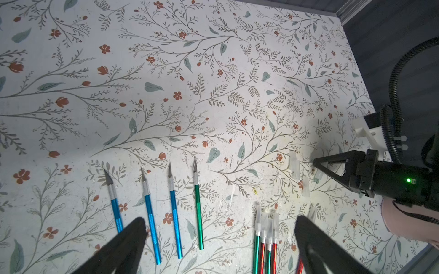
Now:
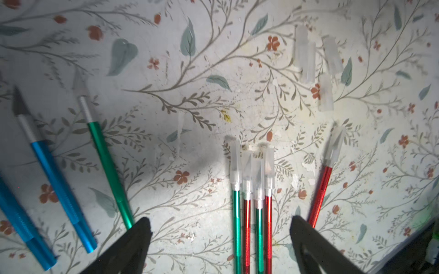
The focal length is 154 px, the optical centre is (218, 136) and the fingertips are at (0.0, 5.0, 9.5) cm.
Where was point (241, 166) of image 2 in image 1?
[261, 221]
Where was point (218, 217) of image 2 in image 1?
[245, 252]
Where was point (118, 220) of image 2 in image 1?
[194, 241]
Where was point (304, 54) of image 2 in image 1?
[294, 165]
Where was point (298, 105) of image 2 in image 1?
[291, 190]
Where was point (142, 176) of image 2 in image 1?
[211, 217]
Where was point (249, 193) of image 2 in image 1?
[264, 239]
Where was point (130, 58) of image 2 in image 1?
[216, 156]
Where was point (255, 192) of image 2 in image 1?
[268, 239]
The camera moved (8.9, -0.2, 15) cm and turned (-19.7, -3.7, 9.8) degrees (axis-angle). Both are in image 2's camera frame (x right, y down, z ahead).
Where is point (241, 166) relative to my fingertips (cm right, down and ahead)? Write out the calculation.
Same point in image 1: (261, 221)
Lens distortion: small
Without the rotation = (261, 221) rotated by (19.7, 3.7, -9.8) degrees = (275, 154)
Disparity in x = 275 − 241 = 34 px
Pixels from centre = 275 − 218 = 57 px
Depth = (focal length × move right − pixels from centre × move ahead) ÷ disparity = (154 × 8.9 − 57 × 15) ÷ 34 = (1370.6 − 855) ÷ 34 = 515.6 ÷ 34 = 15.2 cm
Right of the camera ≈ 2.2 cm
Down from the camera ≈ 2.7 cm
From the fingertips = (right, down, depth) − fingertips = (2.2, 2.7, 15.2) − (0.0, 5.0, 9.5) = (2.2, -2.3, 5.7) cm
Would the fingertips close on that exact spot? no
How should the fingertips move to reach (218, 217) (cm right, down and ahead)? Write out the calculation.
Same point in image 1: (245, 252)
Lens distortion: small
Without the rotation = (245, 252) rotated by (19.7, 3.7, -9.8) degrees = (263, 179)
Disparity in x = 263 − 218 = 45 px
Pixels from centre = 263 − 218 = 45 px
Depth = (focal length × move right − pixels from centre × move ahead) ÷ disparity = (154 × 8.9 − 45 × 15) ÷ 45 = (1370.6 − 675) ÷ 45 = 695.6 ÷ 45 = 15.5 cm
Right of the camera ≈ 0.0 cm
Down from the camera ≈ 7.6 cm
From the fingertips = (right, down, depth) − fingertips = (0.0, 7.6, 15.5) − (0.0, 5.0, 9.5) = (0.0, 2.6, 6.0) cm
Would the fingertips close on that exact spot? no
